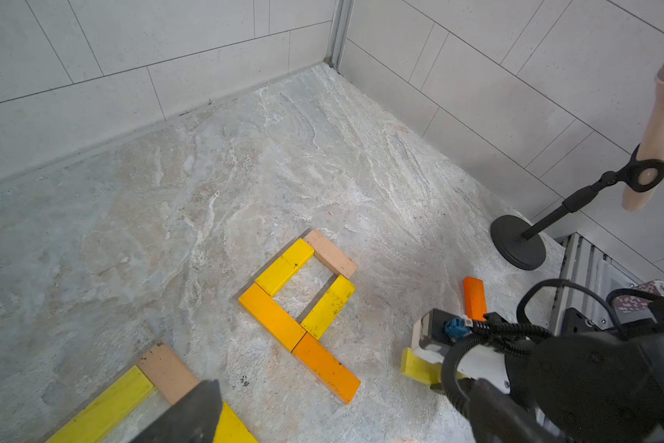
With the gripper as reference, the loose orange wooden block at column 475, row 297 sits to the right.
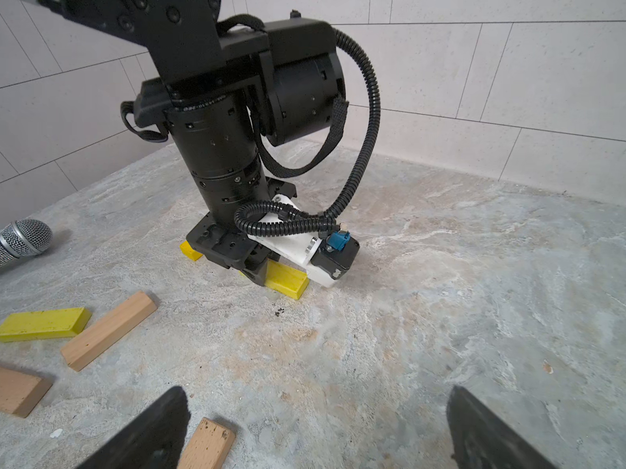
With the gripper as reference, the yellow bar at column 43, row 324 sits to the left.
